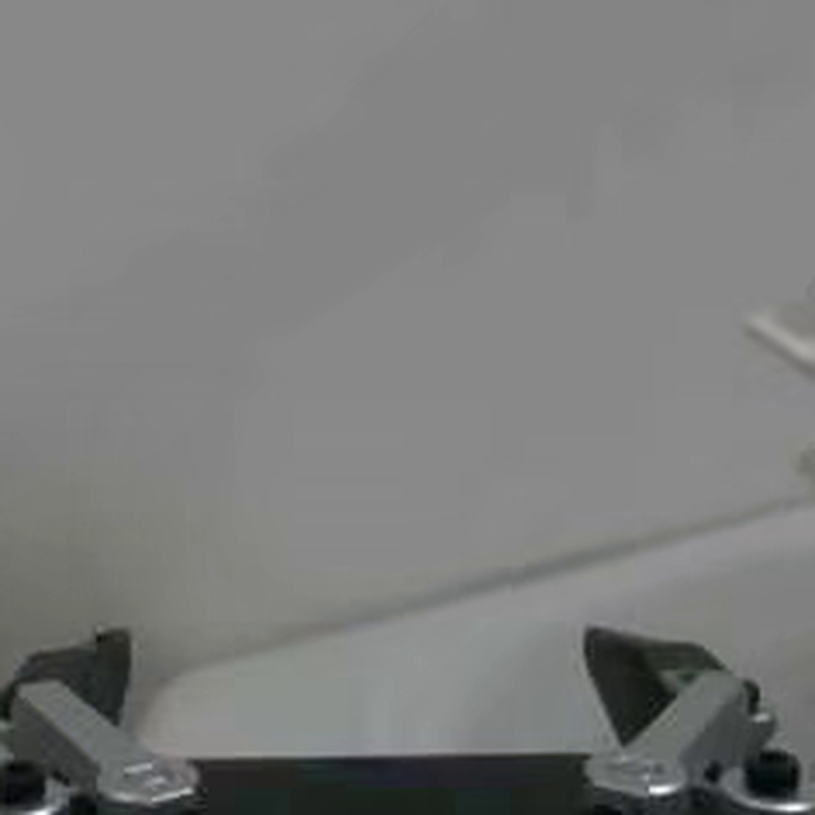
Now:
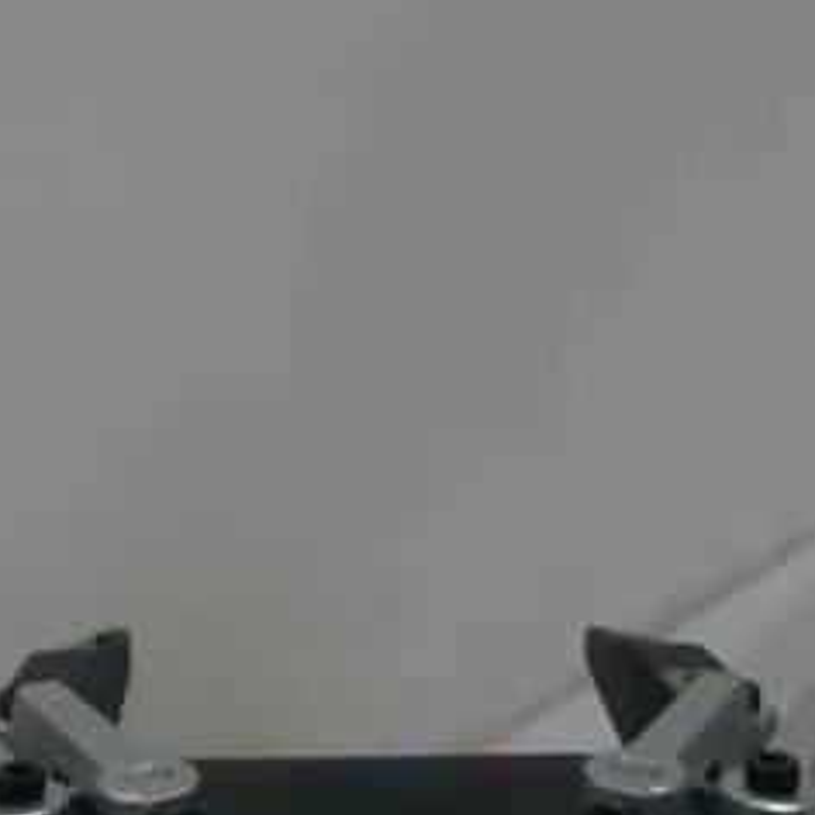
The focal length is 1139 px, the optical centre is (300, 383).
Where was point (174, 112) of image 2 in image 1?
out of view
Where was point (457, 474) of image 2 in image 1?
[374, 376]
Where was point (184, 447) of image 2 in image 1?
[130, 269]
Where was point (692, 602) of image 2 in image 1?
[544, 558]
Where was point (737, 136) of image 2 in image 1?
[730, 149]
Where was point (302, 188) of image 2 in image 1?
[319, 61]
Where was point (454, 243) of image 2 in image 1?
[442, 161]
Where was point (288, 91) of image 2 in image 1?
out of view
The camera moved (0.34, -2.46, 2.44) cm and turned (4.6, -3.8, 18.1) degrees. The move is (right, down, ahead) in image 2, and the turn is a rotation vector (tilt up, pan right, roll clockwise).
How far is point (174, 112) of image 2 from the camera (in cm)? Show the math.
Same point in image 1: out of view, so can't triangulate
Depth: about 67.3 cm
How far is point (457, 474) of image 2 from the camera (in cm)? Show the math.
Same point in image 1: (374, 376)
Lens distortion: small
Without the rotation = (374, 376) rotated by (-4.6, 3.8, -18.1) degrees = (458, 432)
Parallax in y = 432 - 474 = -42 px
Pixels from centre = 432 - 383 = 49 px
Depth = (focal length * move down - pixels from centre * move ahead) / parallax = (1139 * (-2.46) - 49 * 2.44) / (-42) = (-2801.94 - 119.56) / (-42) = -2921.5 / (-42) = 69.6 cm
